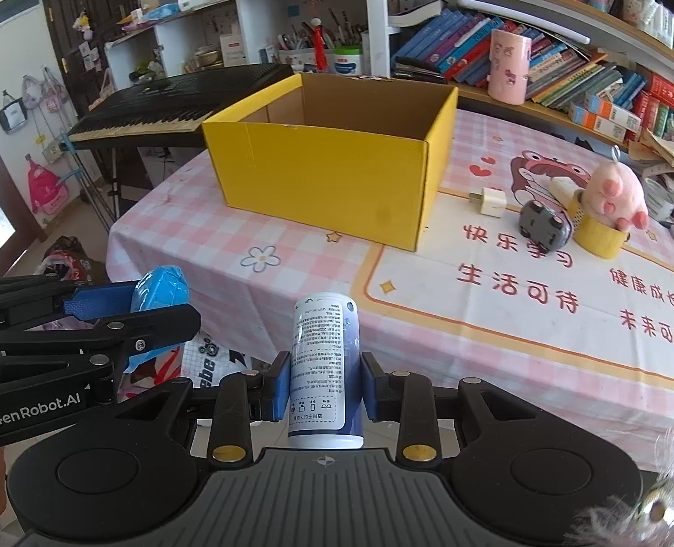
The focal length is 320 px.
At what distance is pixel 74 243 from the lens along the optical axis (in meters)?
1.062

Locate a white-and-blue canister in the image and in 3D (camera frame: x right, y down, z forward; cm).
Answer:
(325, 371), at (-0.4, 3.7, 11.9)

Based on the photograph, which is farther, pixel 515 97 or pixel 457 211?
pixel 515 97

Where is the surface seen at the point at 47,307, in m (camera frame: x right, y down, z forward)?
(-0.149, 0.017, 0.117)

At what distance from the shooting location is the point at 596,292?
0.862 feet

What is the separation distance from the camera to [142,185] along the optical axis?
143.5 cm

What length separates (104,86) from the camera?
1.269 m

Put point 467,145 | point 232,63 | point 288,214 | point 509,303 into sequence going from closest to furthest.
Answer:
point 509,303
point 288,214
point 467,145
point 232,63

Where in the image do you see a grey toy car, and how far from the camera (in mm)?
(544, 228), 293 mm

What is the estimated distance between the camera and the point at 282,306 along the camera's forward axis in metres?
0.294

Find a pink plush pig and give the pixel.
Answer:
(613,194)

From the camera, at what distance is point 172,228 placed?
0.362 metres

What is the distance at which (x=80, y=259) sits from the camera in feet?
2.992

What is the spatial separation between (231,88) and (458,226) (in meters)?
0.645

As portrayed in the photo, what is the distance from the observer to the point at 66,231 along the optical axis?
5.365 ft

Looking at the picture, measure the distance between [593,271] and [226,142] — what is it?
42.4cm

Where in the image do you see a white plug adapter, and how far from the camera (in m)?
(490, 202), 0.332 m

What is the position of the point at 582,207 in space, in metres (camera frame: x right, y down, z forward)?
(0.290, -0.080, 0.296)

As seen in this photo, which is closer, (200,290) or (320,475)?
(320,475)

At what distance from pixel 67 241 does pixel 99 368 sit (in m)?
1.534

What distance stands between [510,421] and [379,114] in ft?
1.453
